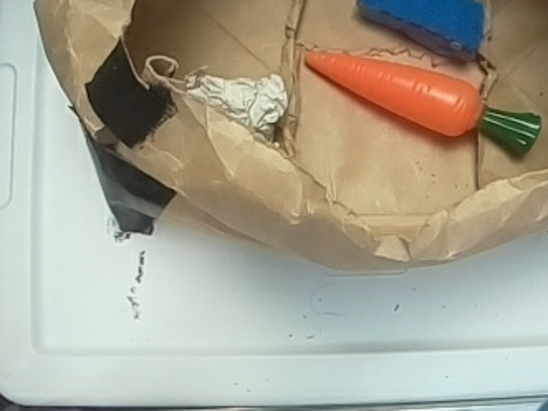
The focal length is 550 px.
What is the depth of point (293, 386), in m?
0.288
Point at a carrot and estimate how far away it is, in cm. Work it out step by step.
Pixel: (437, 101)
Edges: (308, 53), (535, 138)
Span in the image = sqrt((535 - 308)^2 + (138 - 53)^2) = 242 px
Physical span: about 12.7 cm
Depth = focal length * physical span / span in the image = 550 * 12.7 / 242 = 28.9 cm
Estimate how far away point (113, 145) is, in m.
0.196
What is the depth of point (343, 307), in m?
0.291
